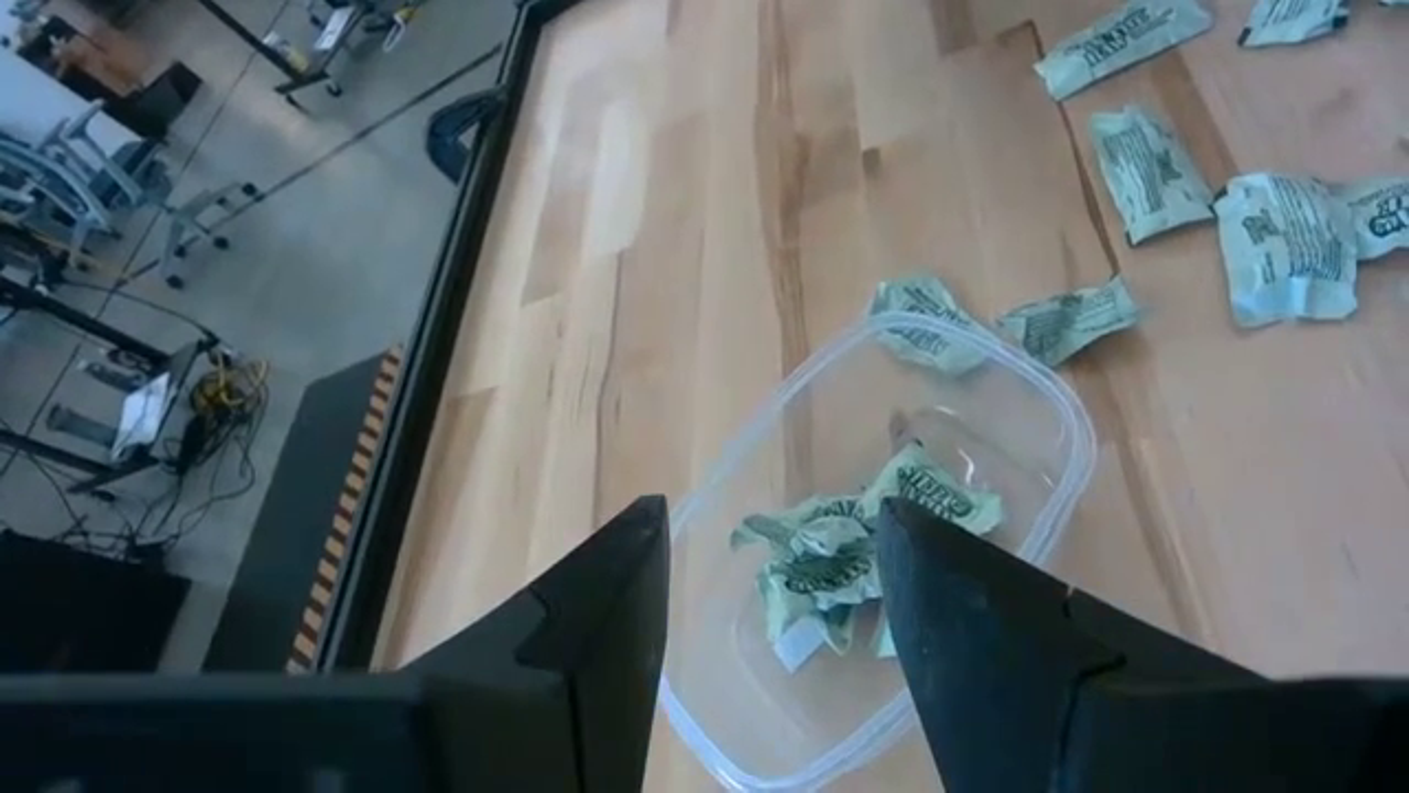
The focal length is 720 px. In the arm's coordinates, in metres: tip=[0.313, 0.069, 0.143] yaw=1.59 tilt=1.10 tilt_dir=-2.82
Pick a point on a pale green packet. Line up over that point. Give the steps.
Pale green packet: pixel (1284, 221)
Going straight down, the gripper lands at: (990, 730)
Offset right in the image ≈ 0.125 m
Offset up in the image ≈ 0.128 m
Image right, in the arm's axes = (cos(yaw), sin(yaw)) = (cos(1.59), sin(1.59)) = (-0.019, 1.000)
Image up, in the arm's axes = (-sin(yaw), cos(yaw)) = (-1.000, -0.019)
Move = offset right * image right + offset up * image up = 0.125 * (-0.019, 1.000) + 0.128 * (-1.000, -0.019) = (-0.130, 0.123) m
New position = tip + move = (0.313, 0.069) + (-0.130, 0.123) = (0.183, 0.192) m
Distance to move = sqrt((-0.130)^2 + 0.123^2) = 0.179 m
Lined up already (within 0.02 m)? 0.179 >= 0.02, so no
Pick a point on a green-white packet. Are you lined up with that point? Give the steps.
Green-white packet: pixel (1161, 194)
Going straight down, the gripper lands at: (990, 730)
Offset right in the image ≈ 0.102 m
Offset up in the image ≈ 0.159 m
Image right, in the arm's axes = (cos(yaw), sin(yaw)) = (cos(1.59), sin(1.59)) = (-0.019, 1.000)
Image up, in the arm's axes = (-sin(yaw), cos(yaw)) = (-1.000, -0.019)
Move = offset right * image right + offset up * image up = 0.102 * (-0.019, 1.000) + 0.159 * (-1.000, -0.019) = (-0.161, 0.099) m
New position = tip + move = (0.313, 0.069) + (-0.161, 0.099) = (0.152, 0.168) m
Distance to move = sqrt((-0.161)^2 + 0.099^2) = 0.189 m
Lined up (within 0.02 m)? 0.189 >= 0.02, so no
